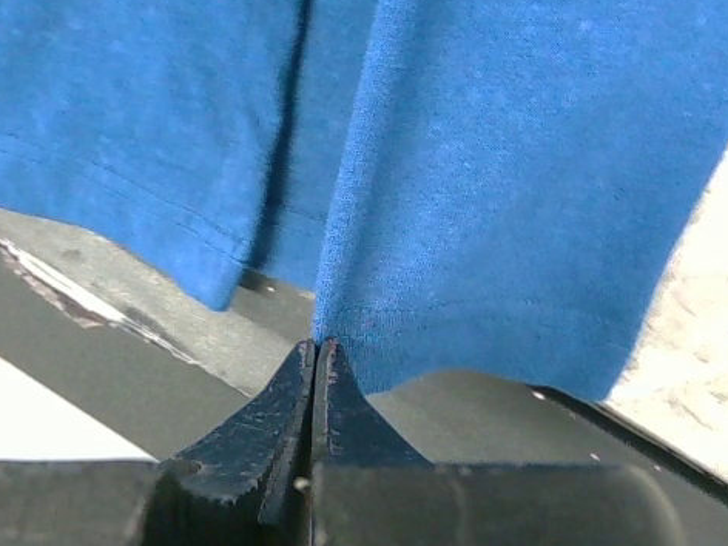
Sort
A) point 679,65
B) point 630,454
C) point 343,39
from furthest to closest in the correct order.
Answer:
1. point 630,454
2. point 343,39
3. point 679,65

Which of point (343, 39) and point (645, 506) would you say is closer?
point (645, 506)

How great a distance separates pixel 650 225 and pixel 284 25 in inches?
4.44

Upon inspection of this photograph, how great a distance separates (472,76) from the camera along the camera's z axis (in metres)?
0.152

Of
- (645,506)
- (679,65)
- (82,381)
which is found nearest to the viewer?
(645,506)

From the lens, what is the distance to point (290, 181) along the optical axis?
187 mm

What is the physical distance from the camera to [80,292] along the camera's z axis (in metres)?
0.225

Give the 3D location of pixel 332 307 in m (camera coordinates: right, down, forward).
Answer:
(-0.008, 0.009, 0.156)

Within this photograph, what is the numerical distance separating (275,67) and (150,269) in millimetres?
88

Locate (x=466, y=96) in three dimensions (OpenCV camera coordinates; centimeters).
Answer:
(2.6, -4.4, 15.4)

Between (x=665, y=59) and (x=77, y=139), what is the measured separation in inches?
6.82

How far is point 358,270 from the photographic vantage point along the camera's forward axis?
157 mm

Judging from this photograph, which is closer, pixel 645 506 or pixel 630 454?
pixel 645 506

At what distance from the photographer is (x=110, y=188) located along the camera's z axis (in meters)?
0.200

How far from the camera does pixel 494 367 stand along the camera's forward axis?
0.179m

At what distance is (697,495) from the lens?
0.629ft

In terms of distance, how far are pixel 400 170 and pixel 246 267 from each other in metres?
0.074

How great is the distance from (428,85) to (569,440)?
4.74 inches

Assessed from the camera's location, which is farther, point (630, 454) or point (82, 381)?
point (82, 381)

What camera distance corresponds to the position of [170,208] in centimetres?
19.5

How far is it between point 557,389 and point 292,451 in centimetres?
12.0

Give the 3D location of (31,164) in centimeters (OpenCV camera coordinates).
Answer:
(-11.3, -3.7, 20.0)

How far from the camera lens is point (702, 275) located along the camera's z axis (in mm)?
169
